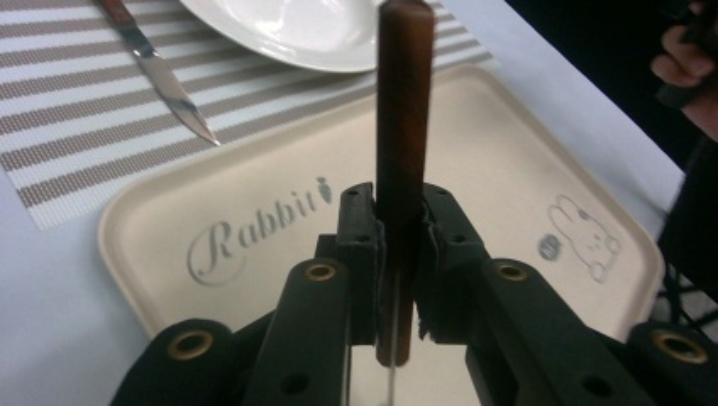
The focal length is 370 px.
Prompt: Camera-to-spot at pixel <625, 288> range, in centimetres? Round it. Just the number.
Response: 32

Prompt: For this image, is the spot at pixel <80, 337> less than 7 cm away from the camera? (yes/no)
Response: No

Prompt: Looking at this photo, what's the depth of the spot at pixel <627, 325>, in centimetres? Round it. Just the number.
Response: 29

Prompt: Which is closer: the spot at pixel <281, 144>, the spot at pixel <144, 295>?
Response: spot at pixel <144, 295>

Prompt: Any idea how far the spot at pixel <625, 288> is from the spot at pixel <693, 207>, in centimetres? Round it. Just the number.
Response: 16

